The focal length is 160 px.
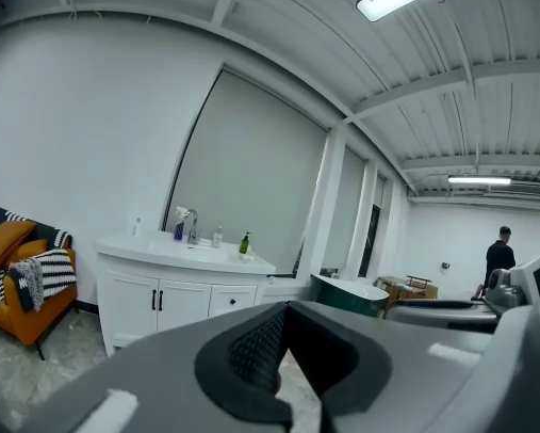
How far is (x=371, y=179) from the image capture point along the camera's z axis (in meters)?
2.43

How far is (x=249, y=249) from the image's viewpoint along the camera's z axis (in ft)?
4.61

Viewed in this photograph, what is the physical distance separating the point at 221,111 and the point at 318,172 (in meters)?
1.39

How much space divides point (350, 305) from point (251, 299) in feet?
3.21

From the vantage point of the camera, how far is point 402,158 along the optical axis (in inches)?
99.18

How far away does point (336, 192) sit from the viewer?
6.484 ft

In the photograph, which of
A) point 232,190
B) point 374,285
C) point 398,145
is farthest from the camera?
point 374,285

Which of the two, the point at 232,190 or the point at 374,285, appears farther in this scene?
the point at 374,285

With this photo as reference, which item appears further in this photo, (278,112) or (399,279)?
(399,279)

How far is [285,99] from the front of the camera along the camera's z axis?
68.61 inches

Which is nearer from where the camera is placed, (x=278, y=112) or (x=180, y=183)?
(x=180, y=183)

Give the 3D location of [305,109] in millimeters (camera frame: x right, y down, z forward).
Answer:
(431, -1409, 1862)

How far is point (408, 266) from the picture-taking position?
3018mm

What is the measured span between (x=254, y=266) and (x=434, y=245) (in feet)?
14.22

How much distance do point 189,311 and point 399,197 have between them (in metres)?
4.16

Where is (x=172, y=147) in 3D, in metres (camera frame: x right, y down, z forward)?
(-0.771, -0.539, 1.130)

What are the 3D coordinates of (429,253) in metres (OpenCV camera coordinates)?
(3.775, 0.845, 2.699)

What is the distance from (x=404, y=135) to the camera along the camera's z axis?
1.98 m

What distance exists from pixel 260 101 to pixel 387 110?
5.680 feet

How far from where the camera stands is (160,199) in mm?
1115

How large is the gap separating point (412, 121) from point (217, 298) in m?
3.14

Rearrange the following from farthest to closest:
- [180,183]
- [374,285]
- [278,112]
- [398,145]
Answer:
[374,285] > [398,145] > [278,112] > [180,183]

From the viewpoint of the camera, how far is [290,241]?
1932 mm
